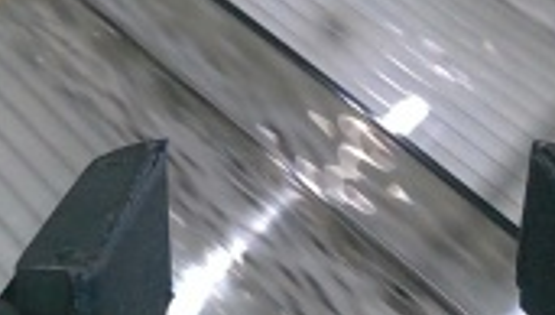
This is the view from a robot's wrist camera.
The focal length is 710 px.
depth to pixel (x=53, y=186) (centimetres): 25.4
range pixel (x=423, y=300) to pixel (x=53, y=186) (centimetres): 13.5
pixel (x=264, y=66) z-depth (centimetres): 21.2
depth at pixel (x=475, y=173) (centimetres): 27.6
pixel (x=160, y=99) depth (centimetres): 21.0
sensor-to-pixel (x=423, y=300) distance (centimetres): 23.3
